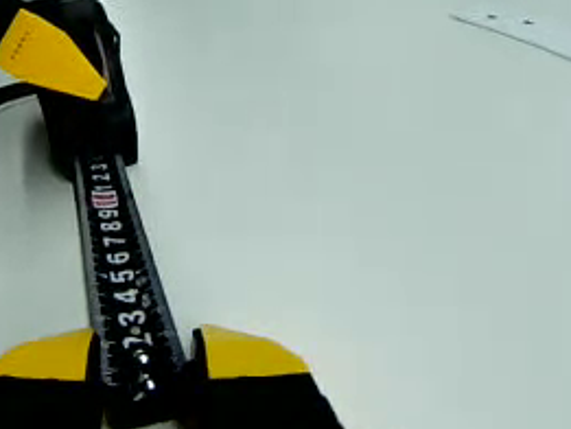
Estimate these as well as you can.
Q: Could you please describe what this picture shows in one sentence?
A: A black and yellow tape measure lies on a pale surface with its black, white-numbered blade extended toward the yellow and black gripper fingers at the bottom of the view.
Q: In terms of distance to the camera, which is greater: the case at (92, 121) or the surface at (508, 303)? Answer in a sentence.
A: Looking at the case at (92, 121) and the surface at (508, 303), the one further back is the case at (92, 121).
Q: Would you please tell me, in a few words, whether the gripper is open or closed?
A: Partly open, fingers apart
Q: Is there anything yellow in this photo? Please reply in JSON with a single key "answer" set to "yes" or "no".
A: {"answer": "yes"}
